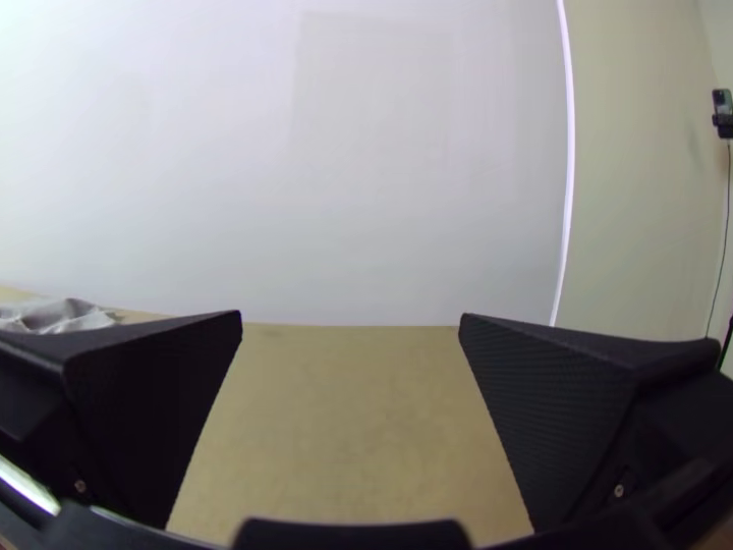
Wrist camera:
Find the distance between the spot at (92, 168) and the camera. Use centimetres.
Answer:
About 47.5 centimetres.
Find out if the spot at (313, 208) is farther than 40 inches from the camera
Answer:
nope
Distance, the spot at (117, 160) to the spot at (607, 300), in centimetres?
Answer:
It comes to 108.0 centimetres.
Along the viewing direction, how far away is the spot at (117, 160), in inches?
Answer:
Approximately 19.0 inches.
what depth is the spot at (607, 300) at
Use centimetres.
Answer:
Approximately 69.8 centimetres.
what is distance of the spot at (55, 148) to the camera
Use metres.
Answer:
I'd say 0.445 metres.
